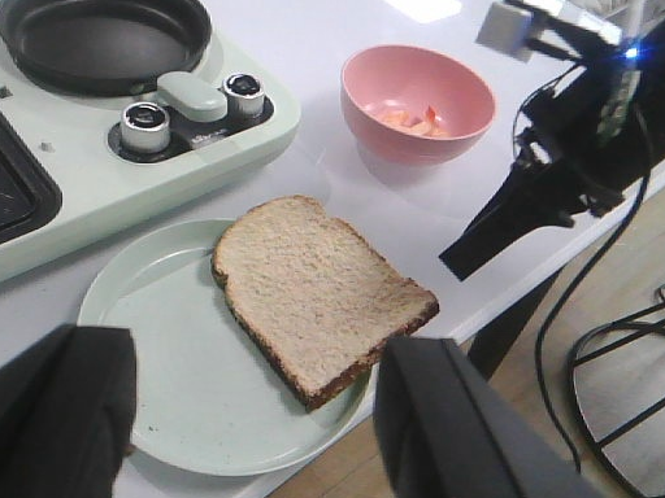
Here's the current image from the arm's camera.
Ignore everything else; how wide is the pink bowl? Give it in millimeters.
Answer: 136 mm
